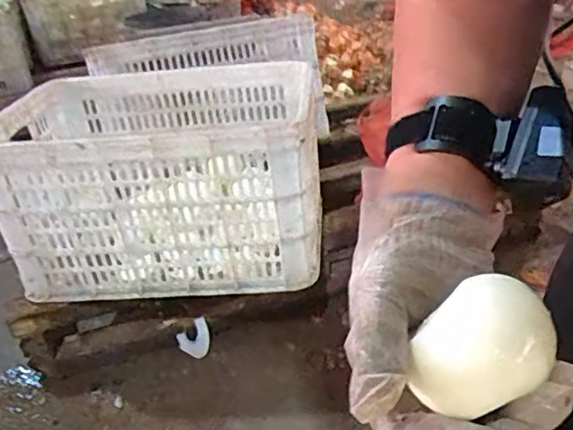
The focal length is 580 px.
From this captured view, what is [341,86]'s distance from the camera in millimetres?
2193

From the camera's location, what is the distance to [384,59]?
2.594 meters

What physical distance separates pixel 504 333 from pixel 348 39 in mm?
2568

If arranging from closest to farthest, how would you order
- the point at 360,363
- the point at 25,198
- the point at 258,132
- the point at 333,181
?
1. the point at 360,363
2. the point at 258,132
3. the point at 25,198
4. the point at 333,181

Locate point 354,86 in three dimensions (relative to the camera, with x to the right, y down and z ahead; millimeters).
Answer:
(266, -494, 2279)

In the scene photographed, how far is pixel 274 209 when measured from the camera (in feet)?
2.885

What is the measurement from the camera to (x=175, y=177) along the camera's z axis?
34.15 inches

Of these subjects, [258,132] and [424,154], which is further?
[258,132]

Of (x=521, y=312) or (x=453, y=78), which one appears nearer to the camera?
(x=521, y=312)

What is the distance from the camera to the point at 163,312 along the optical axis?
3.650ft

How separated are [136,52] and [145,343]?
0.590 meters

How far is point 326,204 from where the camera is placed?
1.265 m

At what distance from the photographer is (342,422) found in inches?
34.32

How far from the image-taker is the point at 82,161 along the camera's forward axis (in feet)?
2.850

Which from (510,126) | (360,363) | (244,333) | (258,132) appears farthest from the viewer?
(244,333)

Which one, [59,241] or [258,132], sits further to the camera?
[59,241]

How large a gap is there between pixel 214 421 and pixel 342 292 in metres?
0.370

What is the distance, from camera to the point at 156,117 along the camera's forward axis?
3.752ft

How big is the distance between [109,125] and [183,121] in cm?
14.0

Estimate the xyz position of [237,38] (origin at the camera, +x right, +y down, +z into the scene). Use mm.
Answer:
(-103, -374, 1269)

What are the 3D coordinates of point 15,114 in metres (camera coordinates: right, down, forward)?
(-0.451, -0.165, 1.003)

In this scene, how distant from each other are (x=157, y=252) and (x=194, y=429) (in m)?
0.293

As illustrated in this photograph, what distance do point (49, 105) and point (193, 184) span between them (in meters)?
0.386
